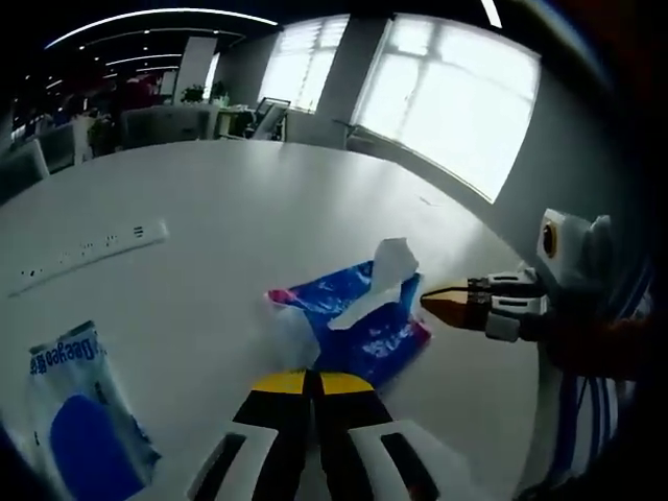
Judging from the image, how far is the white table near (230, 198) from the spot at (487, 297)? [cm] 39.5 cm
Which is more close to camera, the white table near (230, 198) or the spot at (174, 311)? the spot at (174, 311)
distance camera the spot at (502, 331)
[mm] 126 mm
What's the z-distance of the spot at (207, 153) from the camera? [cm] 51.8 cm
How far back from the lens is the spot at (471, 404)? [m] 0.175 m
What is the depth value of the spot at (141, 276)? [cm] 19.4 cm
